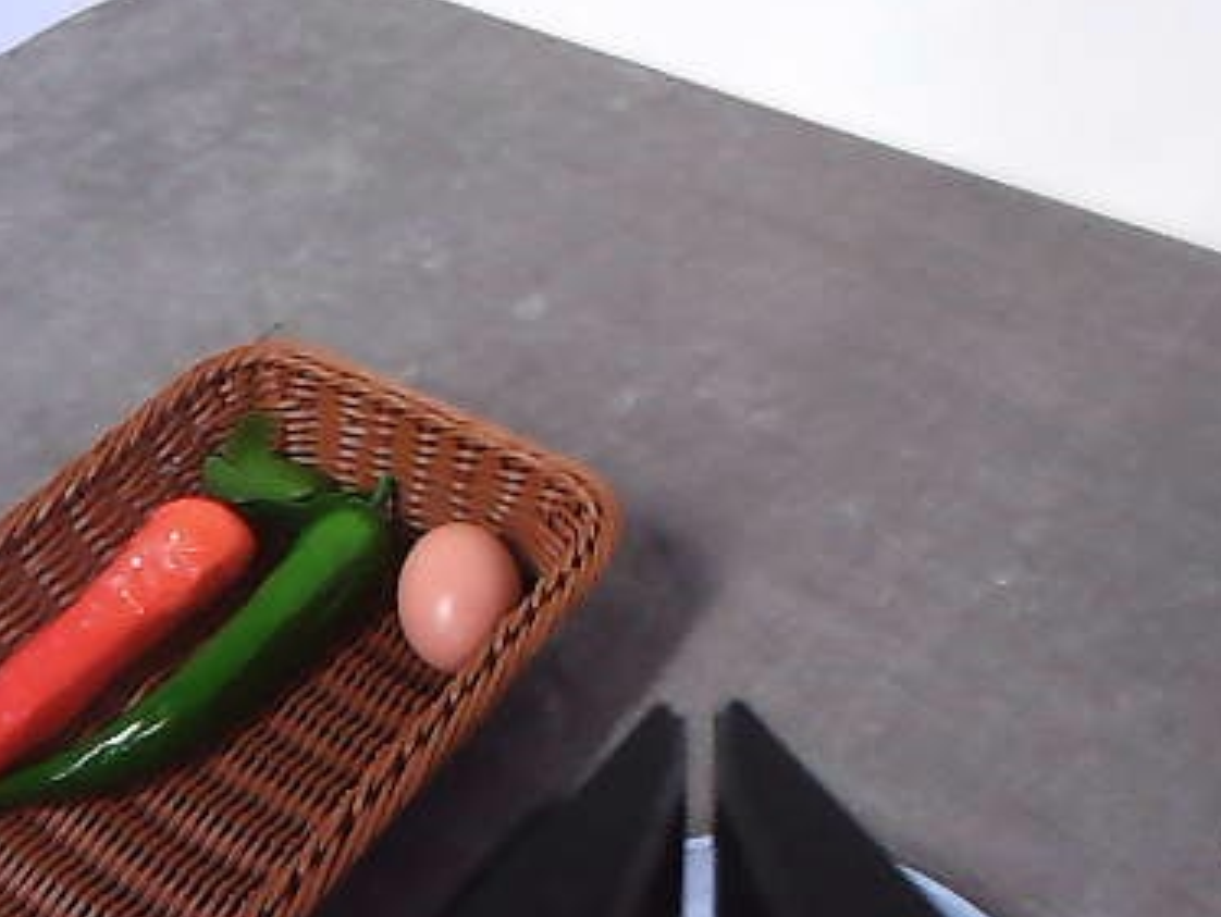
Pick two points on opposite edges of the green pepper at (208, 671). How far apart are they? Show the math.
True size ~ 14.1 cm
Endpoints: (57, 798), (390, 520)
Size in the image = sqrt((390 - 57)**2 + (798 - 520)**2) = 434 px
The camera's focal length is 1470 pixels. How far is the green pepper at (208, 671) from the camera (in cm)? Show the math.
Depth = focal length * true size / size in the image = 1470 * 14.1 / 434 = 47.8 cm
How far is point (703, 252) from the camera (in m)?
0.72
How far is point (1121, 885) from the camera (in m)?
0.46
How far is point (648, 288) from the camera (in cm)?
69.9
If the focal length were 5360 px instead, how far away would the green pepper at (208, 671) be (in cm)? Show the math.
Depth = focal length * true size / size in the image = 5360 * 14.1 / 434 = 174.1 cm
